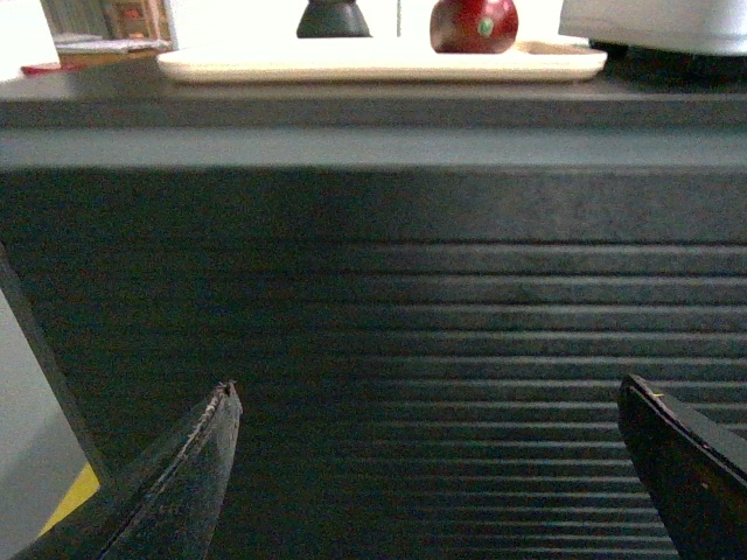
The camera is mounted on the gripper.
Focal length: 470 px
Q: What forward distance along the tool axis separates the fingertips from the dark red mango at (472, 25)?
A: 0.37 metres.
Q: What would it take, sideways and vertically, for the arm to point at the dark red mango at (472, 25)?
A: Right 0.06 metres, up 0.06 metres.
